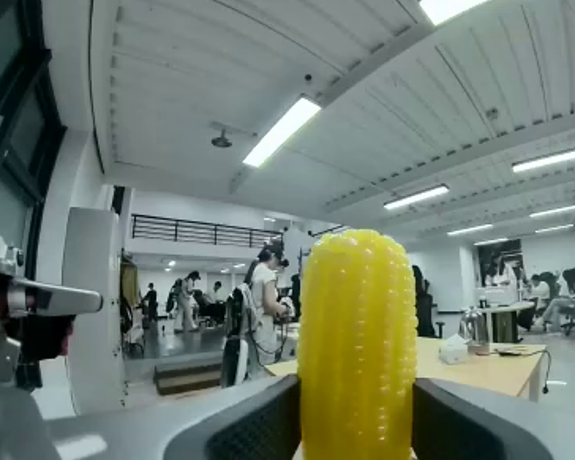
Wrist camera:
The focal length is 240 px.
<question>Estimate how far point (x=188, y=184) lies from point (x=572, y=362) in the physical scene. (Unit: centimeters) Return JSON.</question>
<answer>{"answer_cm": 564.4}</answer>
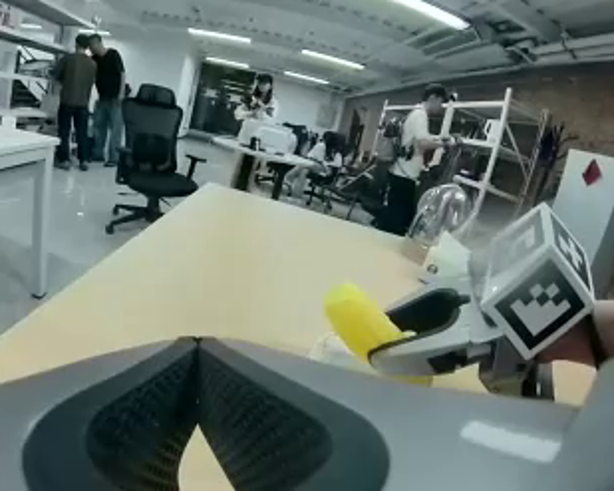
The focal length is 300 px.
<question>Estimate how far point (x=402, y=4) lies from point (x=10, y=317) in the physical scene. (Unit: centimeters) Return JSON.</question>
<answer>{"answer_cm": 467.1}</answer>
